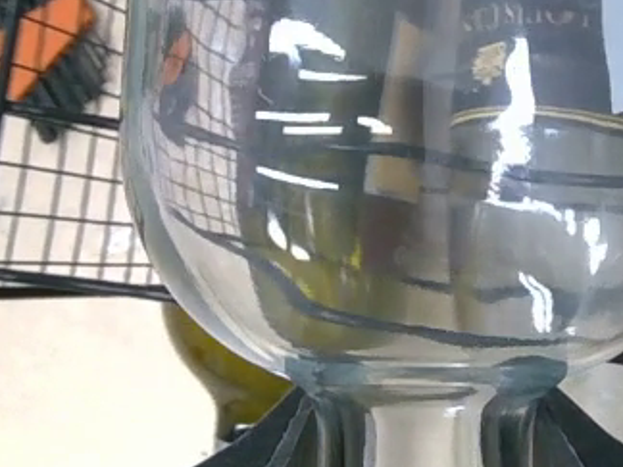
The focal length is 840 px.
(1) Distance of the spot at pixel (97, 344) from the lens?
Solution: 356 mm
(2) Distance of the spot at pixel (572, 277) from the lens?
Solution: 102 mm
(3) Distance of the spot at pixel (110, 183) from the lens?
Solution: 356 mm
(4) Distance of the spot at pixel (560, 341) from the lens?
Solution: 106 mm
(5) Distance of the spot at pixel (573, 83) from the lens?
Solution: 99 mm
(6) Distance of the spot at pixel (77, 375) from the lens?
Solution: 358 mm
